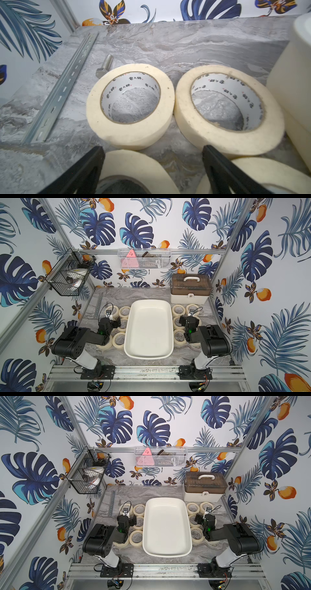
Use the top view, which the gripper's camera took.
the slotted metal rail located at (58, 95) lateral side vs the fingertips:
Left.
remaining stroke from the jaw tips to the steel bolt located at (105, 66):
15.7 cm.
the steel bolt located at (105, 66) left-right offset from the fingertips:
Left by 9.7 cm.
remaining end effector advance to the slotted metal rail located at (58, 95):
10.8 cm.
